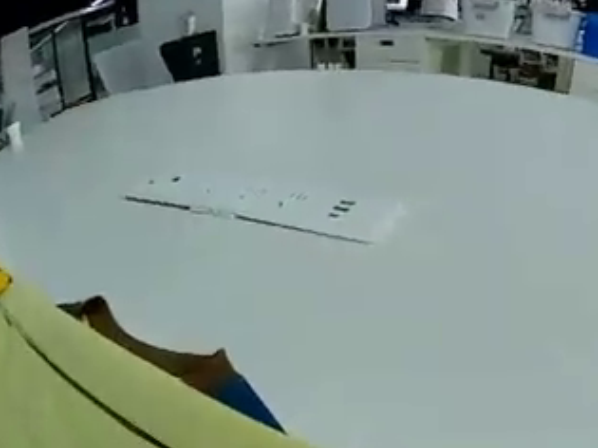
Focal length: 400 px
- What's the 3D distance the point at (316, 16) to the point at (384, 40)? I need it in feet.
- I get 2ft.
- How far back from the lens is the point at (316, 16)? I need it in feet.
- It's about 7ft away.
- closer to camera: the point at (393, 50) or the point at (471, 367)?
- Should be the point at (471, 367).
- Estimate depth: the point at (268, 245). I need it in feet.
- Depth: 1ft.
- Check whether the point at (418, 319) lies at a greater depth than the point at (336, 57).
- no
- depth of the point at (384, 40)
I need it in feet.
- Roughly 7ft.
